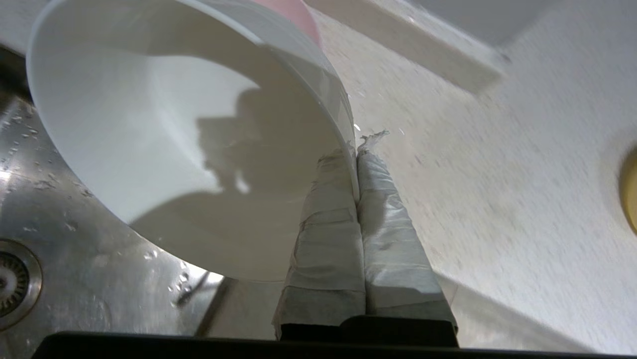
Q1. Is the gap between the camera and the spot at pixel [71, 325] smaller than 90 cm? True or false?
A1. true

